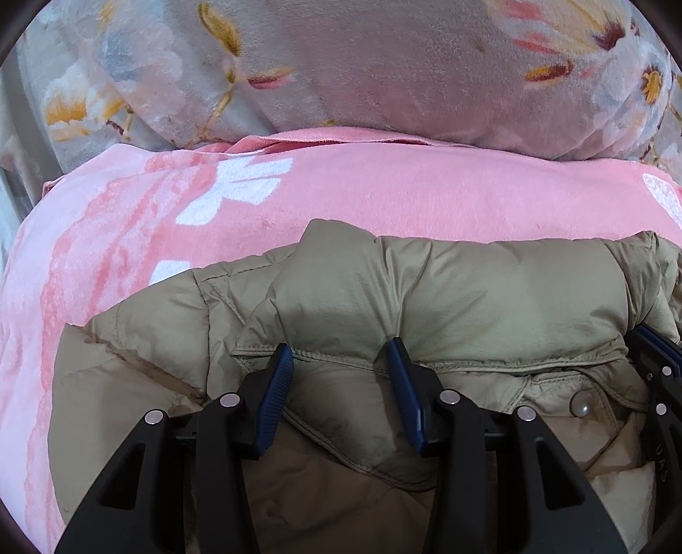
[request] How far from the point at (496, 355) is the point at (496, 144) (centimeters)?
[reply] 25.3 cm
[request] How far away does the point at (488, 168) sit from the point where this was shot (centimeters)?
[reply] 19.4 cm
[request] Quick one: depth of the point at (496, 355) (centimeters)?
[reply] 9.2 cm
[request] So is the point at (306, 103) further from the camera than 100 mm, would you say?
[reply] yep
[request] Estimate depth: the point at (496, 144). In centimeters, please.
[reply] 23.5 cm
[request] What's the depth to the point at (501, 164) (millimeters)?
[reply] 199 mm
